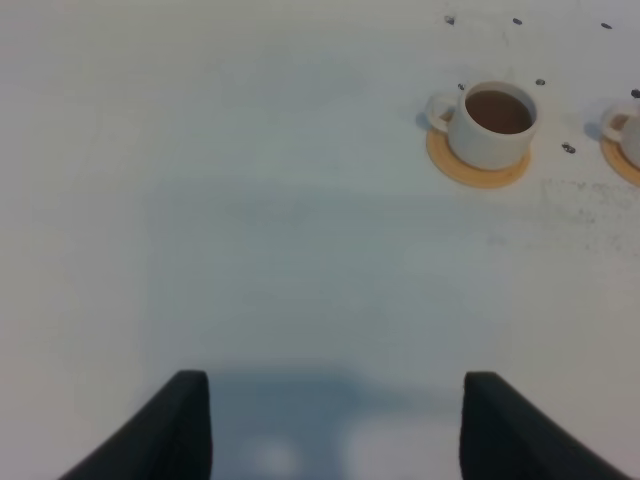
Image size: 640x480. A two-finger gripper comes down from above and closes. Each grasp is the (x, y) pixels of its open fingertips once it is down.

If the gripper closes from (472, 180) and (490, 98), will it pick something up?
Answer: Yes

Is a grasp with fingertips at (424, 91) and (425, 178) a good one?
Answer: No

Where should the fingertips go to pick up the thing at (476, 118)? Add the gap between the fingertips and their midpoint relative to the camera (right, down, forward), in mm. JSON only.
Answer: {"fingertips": [[412, 121], [537, 145]], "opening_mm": 87, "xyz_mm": [104, -77, 424]}

